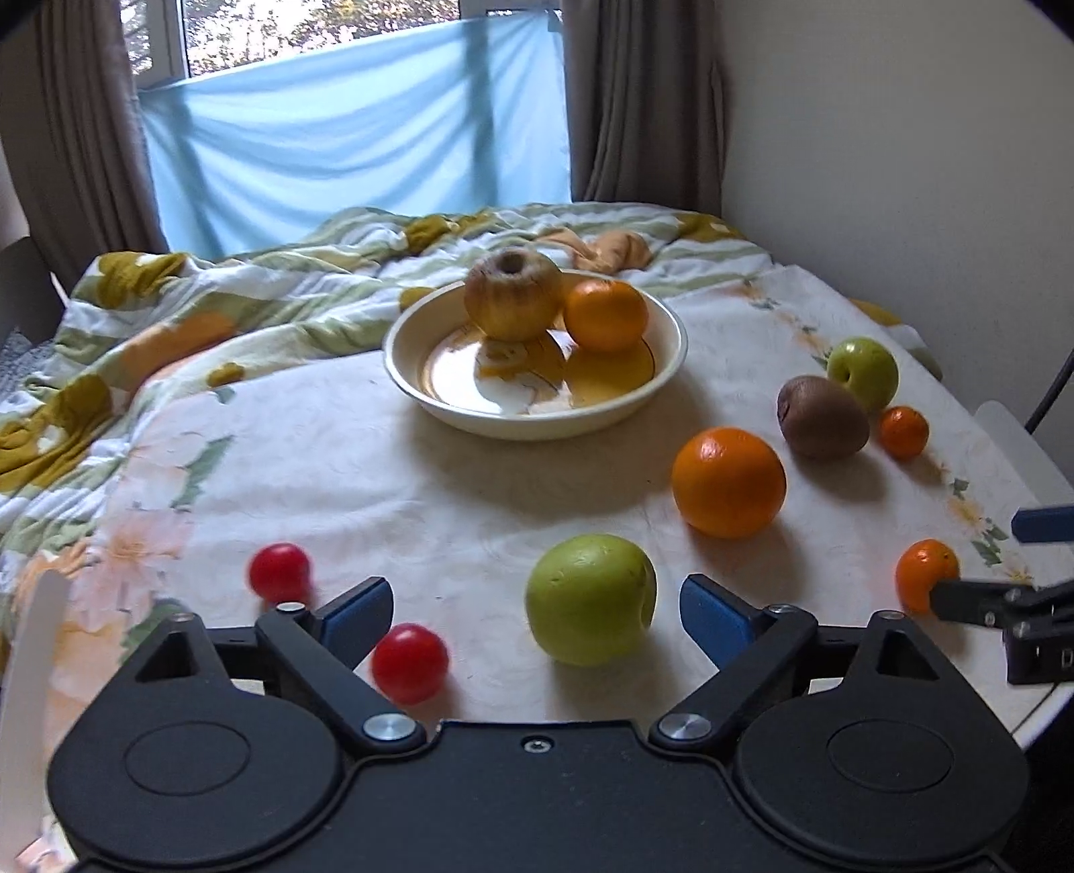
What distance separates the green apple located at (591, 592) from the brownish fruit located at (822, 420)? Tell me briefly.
approx 18.1 cm
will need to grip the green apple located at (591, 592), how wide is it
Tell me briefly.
I'd put it at 4.8 cm.
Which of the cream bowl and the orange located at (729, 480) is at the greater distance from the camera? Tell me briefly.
The cream bowl is farther.
